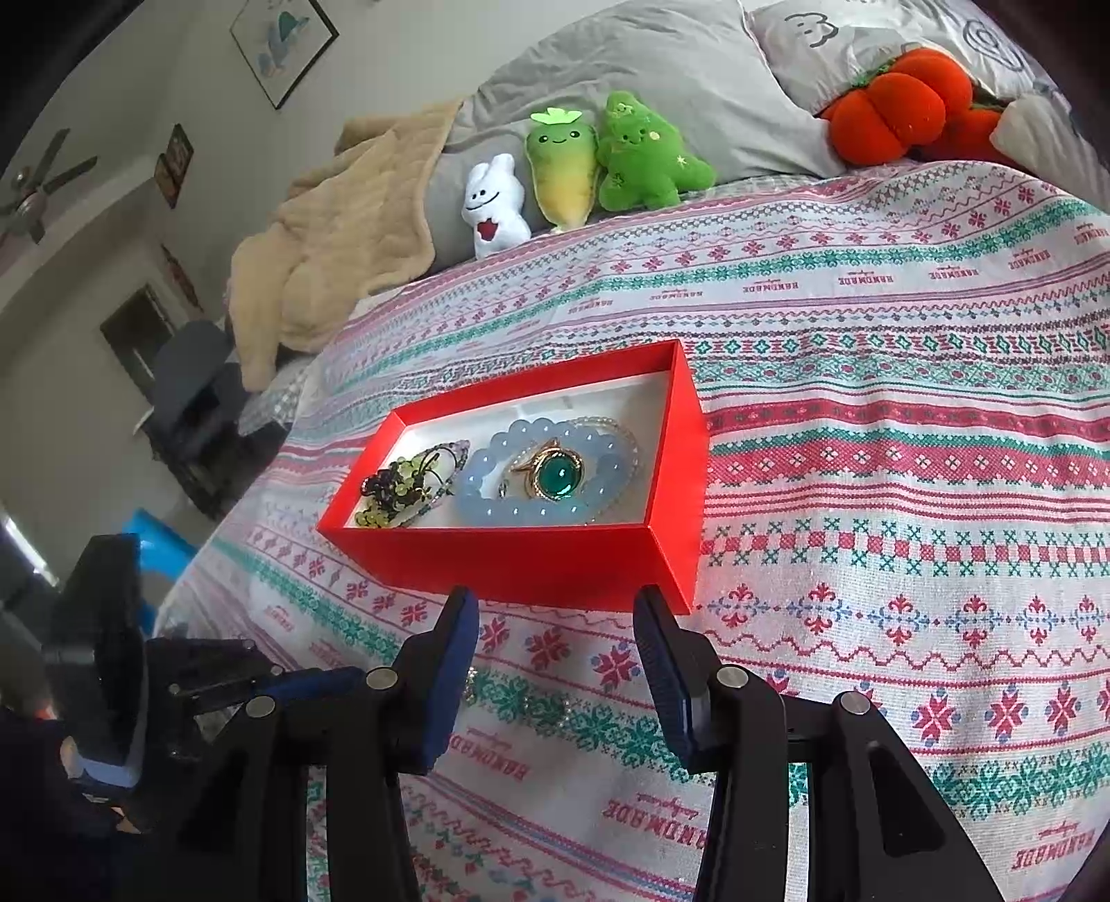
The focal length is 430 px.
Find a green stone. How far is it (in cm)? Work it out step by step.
Position in the image: (556, 477)
Endpoints: (542, 492), (574, 460)
Apparent size = √((574 − 542)² + (492 − 460)²) = 45 px
Real size ≈ 1.7 cm
Depth = focal length × real size / apparent size = 430 × 1.7 / 45 = 16.2 cm
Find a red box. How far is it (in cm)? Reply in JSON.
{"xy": [595, 568], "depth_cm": 13.4}
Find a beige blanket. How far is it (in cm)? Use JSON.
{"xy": [348, 236], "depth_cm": 79.8}
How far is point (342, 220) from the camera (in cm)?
80.0
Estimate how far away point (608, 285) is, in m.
0.320
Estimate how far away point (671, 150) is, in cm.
42.0
